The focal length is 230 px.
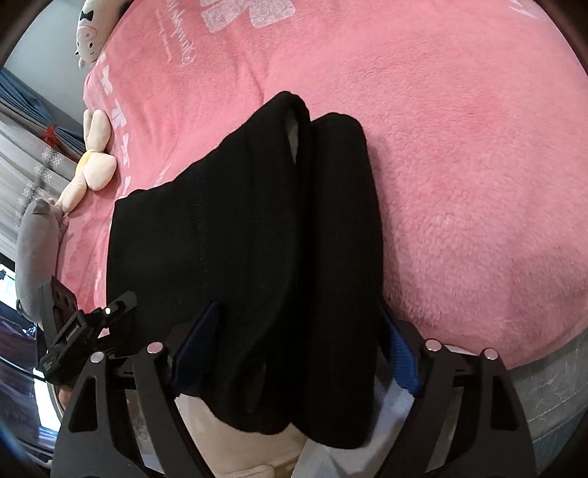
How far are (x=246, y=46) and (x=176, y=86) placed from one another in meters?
0.210

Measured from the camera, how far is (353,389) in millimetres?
76

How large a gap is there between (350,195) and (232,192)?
0.058 metres

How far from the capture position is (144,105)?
1.529 ft

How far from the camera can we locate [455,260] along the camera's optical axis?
0.275 ft

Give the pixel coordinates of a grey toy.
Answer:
(37, 242)

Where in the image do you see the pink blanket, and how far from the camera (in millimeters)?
(459, 165), 90 millimeters

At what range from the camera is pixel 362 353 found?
80mm

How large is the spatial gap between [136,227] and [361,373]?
234 millimetres

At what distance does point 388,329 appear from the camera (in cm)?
8.2

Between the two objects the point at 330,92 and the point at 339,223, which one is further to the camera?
the point at 330,92

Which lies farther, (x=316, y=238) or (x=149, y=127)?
(x=149, y=127)

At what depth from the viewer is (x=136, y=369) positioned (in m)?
0.052

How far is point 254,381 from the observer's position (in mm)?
87

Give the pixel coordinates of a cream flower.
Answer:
[93,165]

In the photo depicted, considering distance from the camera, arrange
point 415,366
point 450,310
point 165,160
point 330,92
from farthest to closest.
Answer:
1. point 165,160
2. point 330,92
3. point 450,310
4. point 415,366

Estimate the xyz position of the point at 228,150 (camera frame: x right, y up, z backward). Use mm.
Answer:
(-37, 51, -120)

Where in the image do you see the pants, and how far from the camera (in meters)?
[257, 220], 0.101 meters

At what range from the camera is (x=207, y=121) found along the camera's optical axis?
0.384 meters

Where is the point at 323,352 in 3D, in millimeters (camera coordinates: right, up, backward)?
(12, -45, -83)

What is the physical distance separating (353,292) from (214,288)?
68 millimetres
